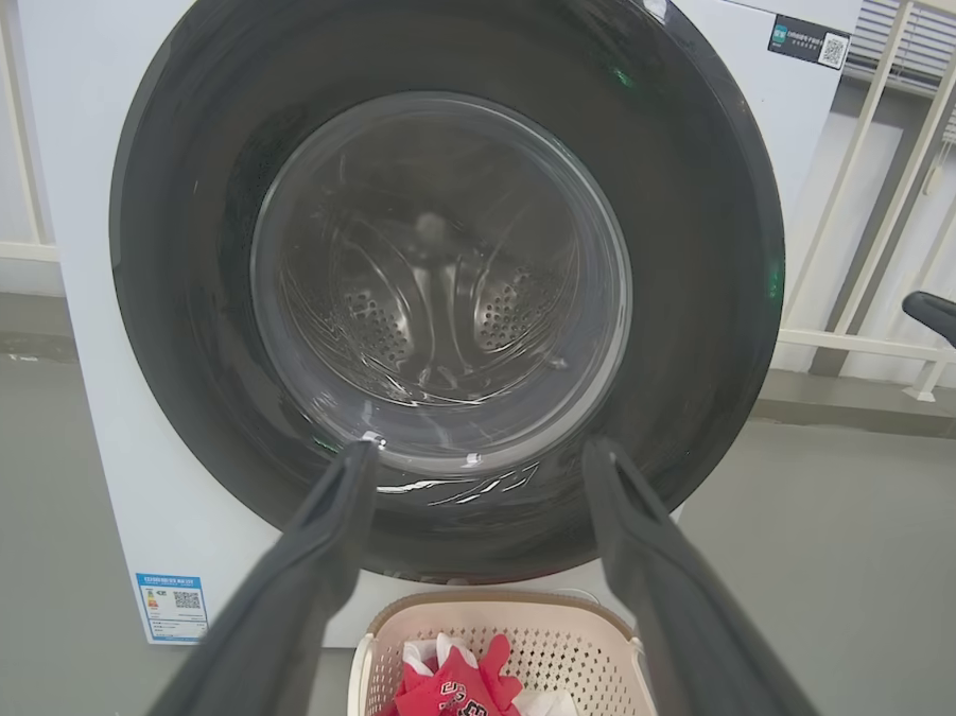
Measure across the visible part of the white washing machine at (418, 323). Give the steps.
Actual span ≈ 53.2 cm
Opposite edges: (73, 323), (777, 323)
Apparent span = 777 - 73 = 704 px
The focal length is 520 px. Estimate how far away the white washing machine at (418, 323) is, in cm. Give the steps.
Distance = focal length × actual span / apparent span = 520 × 53.2 / 704 = 39.3 cm
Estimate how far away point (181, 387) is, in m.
0.41
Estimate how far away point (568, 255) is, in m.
0.42
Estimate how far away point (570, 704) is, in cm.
55.8
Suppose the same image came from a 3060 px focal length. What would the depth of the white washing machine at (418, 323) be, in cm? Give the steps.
Distance = focal length × actual span / apparent span = 3060 × 53.2 / 704 = 231.2 cm
